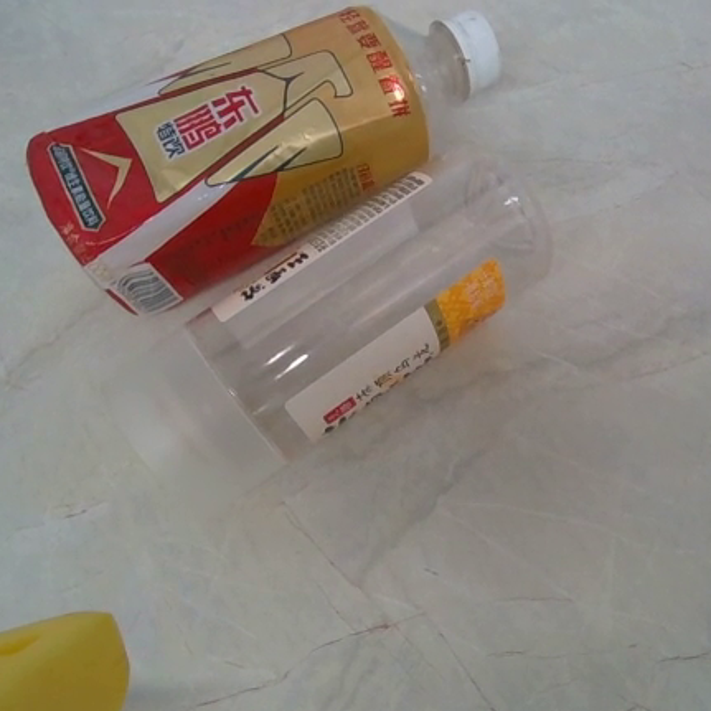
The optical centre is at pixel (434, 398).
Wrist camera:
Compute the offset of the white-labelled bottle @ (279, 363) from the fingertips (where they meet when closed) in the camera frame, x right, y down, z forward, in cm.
(-4.9, -4.6, 10.8)

